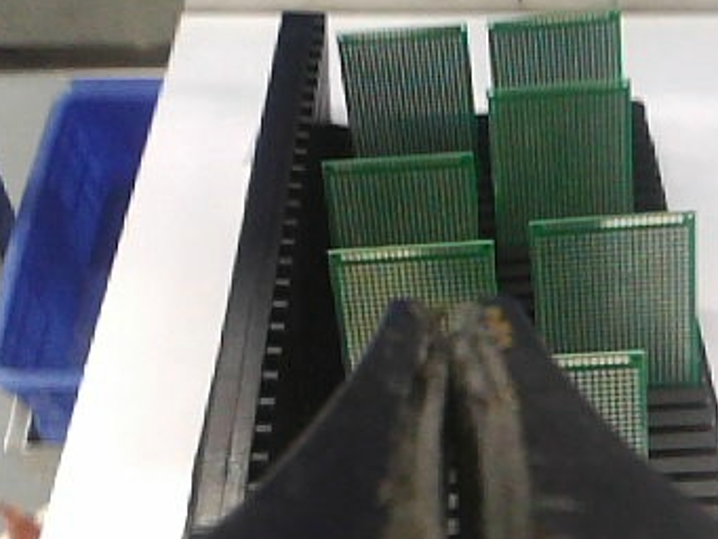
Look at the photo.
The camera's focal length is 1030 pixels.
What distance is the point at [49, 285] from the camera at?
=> The estimated depth of the point at [49, 285] from the camera is 40.1 in.
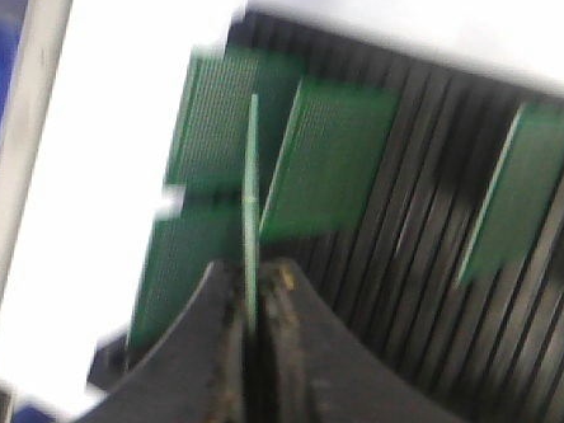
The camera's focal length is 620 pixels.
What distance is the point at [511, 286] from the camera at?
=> The estimated depth of the point at [511, 286] from the camera is 11.9 in.
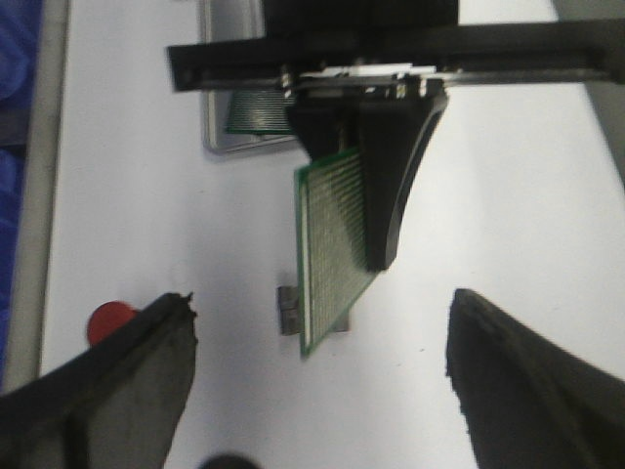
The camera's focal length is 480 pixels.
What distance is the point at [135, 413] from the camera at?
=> The estimated depth of the point at [135, 413] from the camera is 3.3 in.
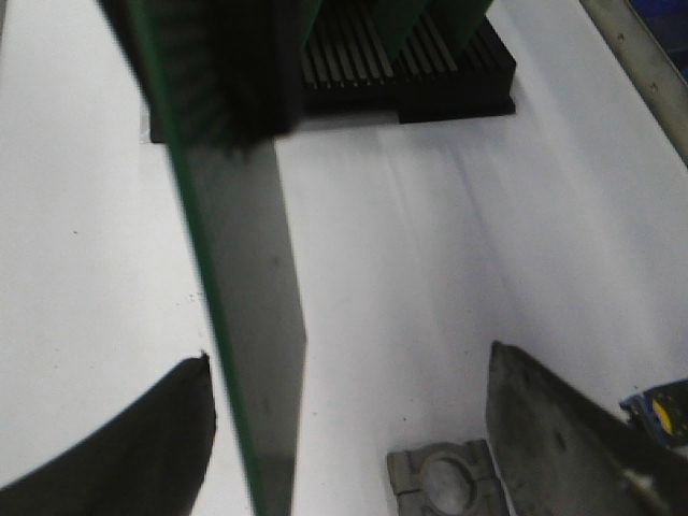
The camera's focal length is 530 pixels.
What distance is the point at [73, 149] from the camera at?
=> The estimated depth of the point at [73, 149] from the camera is 13.9 in.
